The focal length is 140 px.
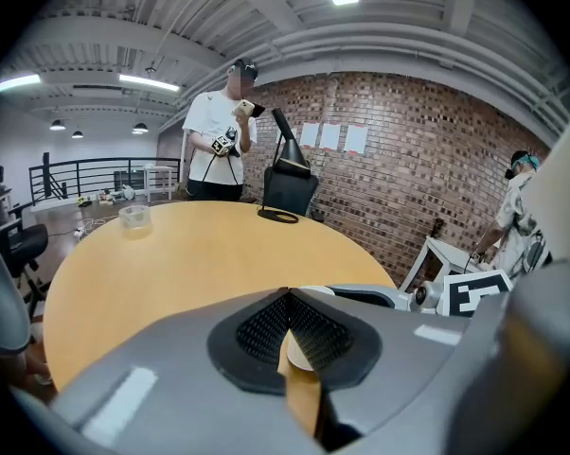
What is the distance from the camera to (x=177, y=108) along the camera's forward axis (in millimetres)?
3085

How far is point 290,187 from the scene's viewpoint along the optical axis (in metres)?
1.313

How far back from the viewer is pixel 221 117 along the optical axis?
74.3 centimetres

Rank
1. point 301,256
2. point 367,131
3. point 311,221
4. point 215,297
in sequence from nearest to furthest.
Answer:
point 215,297 < point 301,256 < point 311,221 < point 367,131

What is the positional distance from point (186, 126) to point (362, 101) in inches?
66.50

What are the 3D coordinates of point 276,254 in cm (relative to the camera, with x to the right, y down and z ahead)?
(-2.3, 8.0, 41.0)

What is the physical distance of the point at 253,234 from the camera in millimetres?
506

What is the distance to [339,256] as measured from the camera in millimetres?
466

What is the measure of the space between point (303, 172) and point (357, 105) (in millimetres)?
1026

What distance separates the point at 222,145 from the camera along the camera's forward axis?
689 mm

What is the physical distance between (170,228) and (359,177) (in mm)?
1581

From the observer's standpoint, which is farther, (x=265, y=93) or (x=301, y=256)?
(x=265, y=93)

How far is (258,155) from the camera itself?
203.0 centimetres

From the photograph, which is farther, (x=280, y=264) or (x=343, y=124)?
(x=343, y=124)

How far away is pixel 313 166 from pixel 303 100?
0.921m

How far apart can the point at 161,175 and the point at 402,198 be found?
5.127 meters

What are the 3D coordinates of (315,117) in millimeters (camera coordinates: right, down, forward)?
(370, -1324, 1430)

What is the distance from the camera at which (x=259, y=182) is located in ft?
6.952

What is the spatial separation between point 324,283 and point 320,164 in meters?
1.529

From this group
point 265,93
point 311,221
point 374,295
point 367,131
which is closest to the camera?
point 374,295

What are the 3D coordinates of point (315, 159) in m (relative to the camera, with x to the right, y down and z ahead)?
(0.364, -0.806, 1.560)

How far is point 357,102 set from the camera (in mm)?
1134

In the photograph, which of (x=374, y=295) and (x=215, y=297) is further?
(x=215, y=297)
